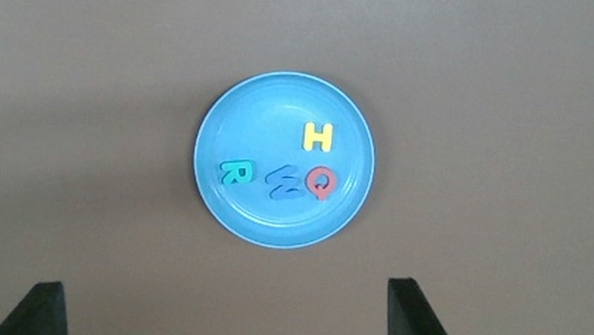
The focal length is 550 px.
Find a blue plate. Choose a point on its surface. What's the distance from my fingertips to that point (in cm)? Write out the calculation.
Where the fingertips would meet: pixel (228, 287), depth: about 16.4 cm
Blue plate: pixel (284, 146), depth: about 61.6 cm
Ahead = object depth - fingertip depth = 61.6 - 16.4 = 45.2 cm
Right of the fingertips: about 3.4 cm
Down from the fingertips: about 0.5 cm
Total distance = sqrt(ahead^2 + right^2 + down^2) = sqrt(45.2^2 + 3.4^2 + 0.5^2) = 45.3 cm
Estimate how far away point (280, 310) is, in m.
0.64
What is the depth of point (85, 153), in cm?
62.3
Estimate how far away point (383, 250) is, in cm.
63.2
